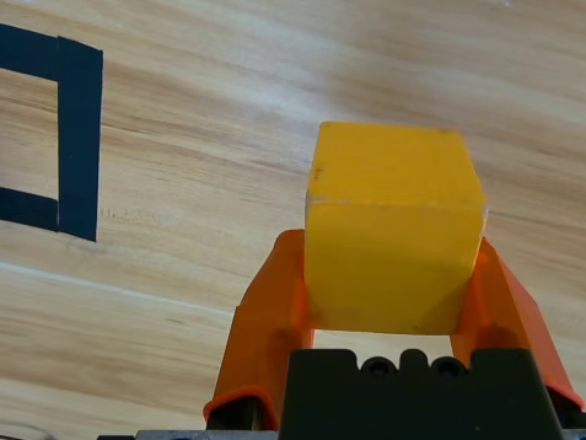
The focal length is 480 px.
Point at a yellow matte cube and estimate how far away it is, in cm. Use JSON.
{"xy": [396, 198], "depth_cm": 11.1}
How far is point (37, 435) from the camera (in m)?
0.328
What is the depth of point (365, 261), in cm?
11.8
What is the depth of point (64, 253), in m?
0.261
